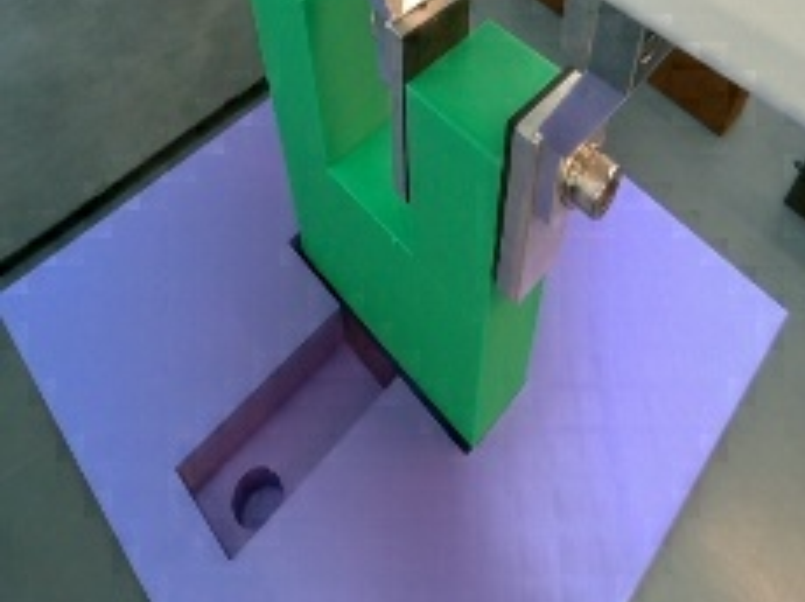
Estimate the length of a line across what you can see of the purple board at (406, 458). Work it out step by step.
True span ≈ 24.3 cm
Opposite edges: (53, 259), (632, 586)
Span in pixels = sqrt((632 - 53)^2 + (586 - 259)^2) = 665 px
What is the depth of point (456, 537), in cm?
18.3
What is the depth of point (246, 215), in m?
0.240
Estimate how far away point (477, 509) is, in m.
0.188
